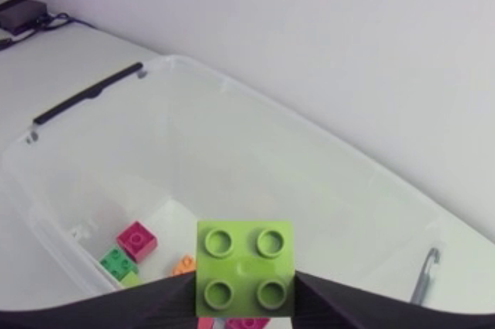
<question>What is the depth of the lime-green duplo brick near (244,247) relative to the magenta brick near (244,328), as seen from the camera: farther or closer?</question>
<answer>Closer</answer>
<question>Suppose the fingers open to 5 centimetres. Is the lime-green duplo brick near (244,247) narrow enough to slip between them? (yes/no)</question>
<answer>Yes</answer>
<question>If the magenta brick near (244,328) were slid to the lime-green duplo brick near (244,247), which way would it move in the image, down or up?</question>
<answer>Up</answer>
